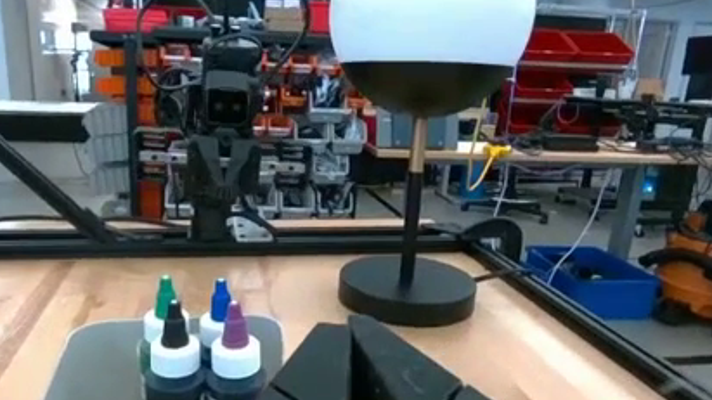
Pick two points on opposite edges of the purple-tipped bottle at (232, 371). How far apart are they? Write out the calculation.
True size ≈ 2.9 cm
Opposite edges: (210, 371), (262, 371)
Size in pixels = 262 - 210 = 52 px
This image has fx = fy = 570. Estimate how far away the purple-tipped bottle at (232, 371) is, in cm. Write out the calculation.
Depth = focal length × true size / size in pixels = 570 × 2.9 / 52 = 31.8 cm
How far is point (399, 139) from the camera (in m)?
2.43
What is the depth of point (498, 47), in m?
0.51
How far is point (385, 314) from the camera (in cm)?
57.6
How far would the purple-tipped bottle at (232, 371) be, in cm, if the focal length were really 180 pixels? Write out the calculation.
Depth = focal length × true size / size in pixels = 180 × 2.9 / 52 = 10.0 cm
